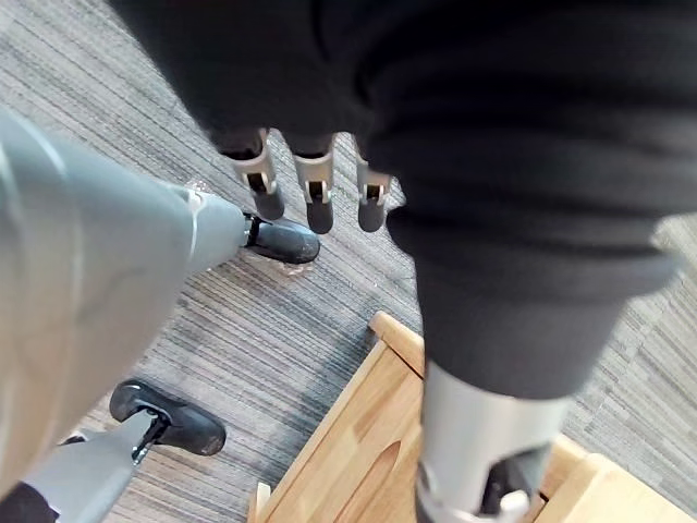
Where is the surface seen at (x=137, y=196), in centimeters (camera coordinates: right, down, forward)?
(-10.2, -3.5, 15.2)

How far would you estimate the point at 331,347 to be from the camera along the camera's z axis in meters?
0.617

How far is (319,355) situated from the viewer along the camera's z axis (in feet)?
2.013

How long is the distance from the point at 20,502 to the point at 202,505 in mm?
459

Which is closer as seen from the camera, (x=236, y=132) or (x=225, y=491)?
(x=236, y=132)

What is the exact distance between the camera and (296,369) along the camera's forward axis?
610 mm

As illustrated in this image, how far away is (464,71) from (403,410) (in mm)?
353

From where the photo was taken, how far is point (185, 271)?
22.8 cm

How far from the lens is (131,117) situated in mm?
514

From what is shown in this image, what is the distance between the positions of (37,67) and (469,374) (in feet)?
2.393

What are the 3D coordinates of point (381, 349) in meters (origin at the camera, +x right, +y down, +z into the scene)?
(0.033, 0.110, 0.470)

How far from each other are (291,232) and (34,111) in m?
0.422

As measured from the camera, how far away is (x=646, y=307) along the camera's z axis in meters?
0.740

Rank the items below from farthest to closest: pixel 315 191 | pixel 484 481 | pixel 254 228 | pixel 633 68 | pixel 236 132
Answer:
pixel 254 228, pixel 315 191, pixel 236 132, pixel 484 481, pixel 633 68

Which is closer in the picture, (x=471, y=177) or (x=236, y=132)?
(x=471, y=177)

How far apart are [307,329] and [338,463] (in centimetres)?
24.7

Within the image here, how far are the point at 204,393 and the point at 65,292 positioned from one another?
0.544m

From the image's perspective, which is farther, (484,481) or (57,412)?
(57,412)

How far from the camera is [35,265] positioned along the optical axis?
10.1 cm

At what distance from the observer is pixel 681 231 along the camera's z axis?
28.46 inches

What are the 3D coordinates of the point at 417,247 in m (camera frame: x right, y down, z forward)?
(0.011, -0.005, 0.062)

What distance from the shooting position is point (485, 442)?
0.253 feet

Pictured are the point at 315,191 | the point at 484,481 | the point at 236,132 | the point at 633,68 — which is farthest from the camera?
the point at 315,191
